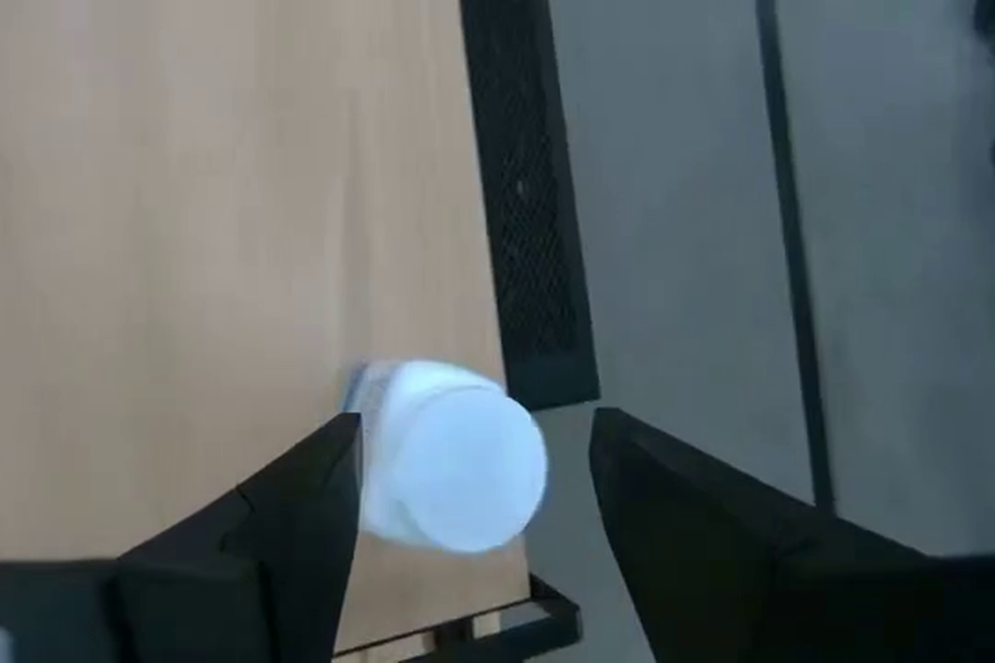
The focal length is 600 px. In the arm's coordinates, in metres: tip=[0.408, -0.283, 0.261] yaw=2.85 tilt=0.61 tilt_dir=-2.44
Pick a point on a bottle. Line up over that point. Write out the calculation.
Bottle: pixel (452, 457)
Going straight down, the gripper lands at: (408, 433)
Offset right in the image ≈ 0.011 m
Offset up in the image ≈ -0.006 m
Image right, in the arm's axes = (cos(yaw), sin(yaw)) = (cos(2.85), sin(2.85)) = (-0.958, 0.287)
Image up, in the arm's axes = (-sin(yaw), cos(yaw)) = (-0.287, -0.958)
Move = offset right × image right + offset up × image up = 0.011 × (-0.958, 0.287) + (-0.006) × (-0.287, -0.958) = (-0.009, 0.009) m
New position = tip + move = (0.408, -0.283) + (-0.009, 0.009) = (0.399, -0.274) m
Length of the move = √((-0.009)² + 0.009²) = 0.013 m
Lined up to begin with (within 0.02 m)? 0.013 < 0.02, so yes
